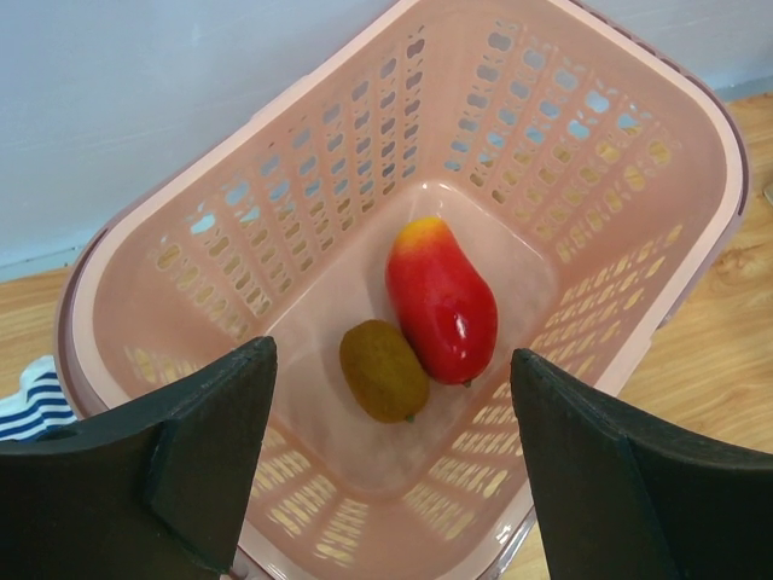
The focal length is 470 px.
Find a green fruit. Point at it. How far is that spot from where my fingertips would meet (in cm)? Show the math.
Where the fingertips would meet: pixel (391, 353), depth ≈ 14.9 cm
Green fruit: pixel (384, 375), depth ≈ 30.5 cm
Forward = object depth - fingertip depth = 30.5 - 14.9 = 15.6 cm
Right of the fingertips ≈ -0.5 cm
Down from the fingertips ≈ 3.4 cm
Total distance = sqrt(forward^2 + right^2 + down^2) = sqrt(15.6^2 + (-0.5)^2 + 3.4^2) = 16.0 cm
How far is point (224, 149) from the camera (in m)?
0.209
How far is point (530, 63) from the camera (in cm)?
27.4
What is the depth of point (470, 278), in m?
0.312
